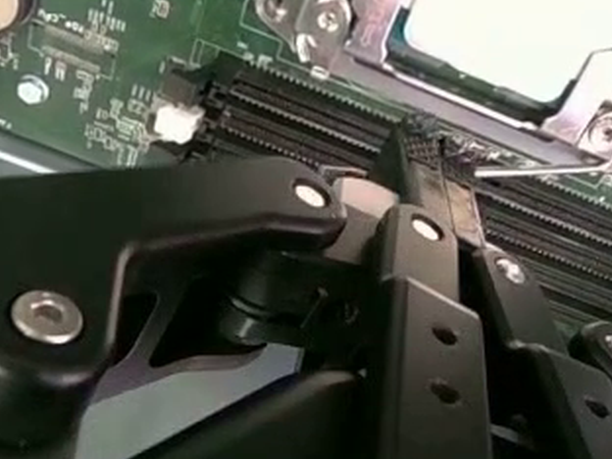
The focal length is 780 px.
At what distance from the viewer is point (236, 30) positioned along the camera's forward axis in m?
0.18

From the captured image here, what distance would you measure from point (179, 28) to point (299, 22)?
31mm

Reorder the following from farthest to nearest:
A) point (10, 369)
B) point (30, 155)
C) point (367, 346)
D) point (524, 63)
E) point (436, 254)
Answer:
1. point (30, 155)
2. point (524, 63)
3. point (436, 254)
4. point (367, 346)
5. point (10, 369)

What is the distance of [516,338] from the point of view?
104mm

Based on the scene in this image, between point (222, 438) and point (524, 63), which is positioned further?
point (524, 63)

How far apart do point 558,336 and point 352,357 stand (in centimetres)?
3.3

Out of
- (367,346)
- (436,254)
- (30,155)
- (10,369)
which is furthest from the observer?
(30,155)

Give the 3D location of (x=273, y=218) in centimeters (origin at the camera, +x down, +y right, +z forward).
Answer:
(-0.1, -0.4, 10.4)

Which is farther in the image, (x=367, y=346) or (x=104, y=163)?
(x=104, y=163)

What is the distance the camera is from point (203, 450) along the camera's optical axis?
0.238 ft

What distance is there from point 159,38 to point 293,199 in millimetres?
96

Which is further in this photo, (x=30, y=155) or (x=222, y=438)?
(x=30, y=155)

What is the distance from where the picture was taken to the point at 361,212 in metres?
0.13

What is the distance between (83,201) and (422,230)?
0.05 m

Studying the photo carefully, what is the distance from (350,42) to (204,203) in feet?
0.28

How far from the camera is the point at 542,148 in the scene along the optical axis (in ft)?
0.61

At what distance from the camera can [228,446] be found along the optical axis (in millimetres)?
74

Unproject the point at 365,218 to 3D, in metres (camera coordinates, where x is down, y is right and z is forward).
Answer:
(-0.002, 0.010, 0.125)

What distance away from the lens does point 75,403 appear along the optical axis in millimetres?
73

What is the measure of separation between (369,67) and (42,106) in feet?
0.29

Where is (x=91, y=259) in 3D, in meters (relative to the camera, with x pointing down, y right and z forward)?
(0.003, -0.022, 0.083)

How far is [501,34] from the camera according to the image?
165mm

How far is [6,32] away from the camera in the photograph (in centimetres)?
19.3
